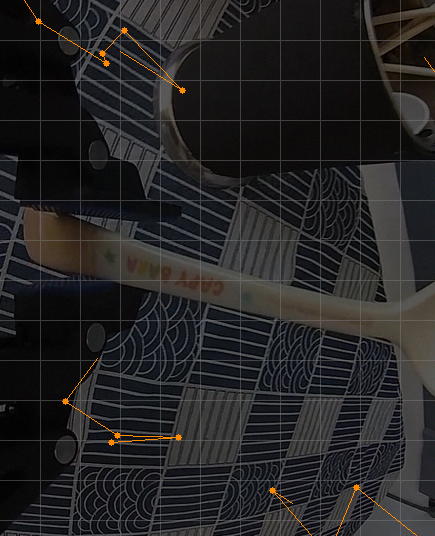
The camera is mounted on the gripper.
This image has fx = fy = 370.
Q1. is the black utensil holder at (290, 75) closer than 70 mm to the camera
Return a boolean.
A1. False

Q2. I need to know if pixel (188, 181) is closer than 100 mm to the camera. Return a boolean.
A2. False

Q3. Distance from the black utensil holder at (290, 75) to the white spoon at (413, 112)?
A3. 86 mm.

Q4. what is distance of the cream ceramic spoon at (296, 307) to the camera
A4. 111 mm.

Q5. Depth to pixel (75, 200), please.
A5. 77 mm.

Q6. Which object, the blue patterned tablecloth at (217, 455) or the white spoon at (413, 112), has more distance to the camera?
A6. The blue patterned tablecloth.

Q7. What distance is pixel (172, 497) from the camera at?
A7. 275 mm.

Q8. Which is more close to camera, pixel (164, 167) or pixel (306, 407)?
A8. Pixel (164, 167).

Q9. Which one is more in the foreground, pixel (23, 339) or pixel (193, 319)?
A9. Pixel (23, 339).

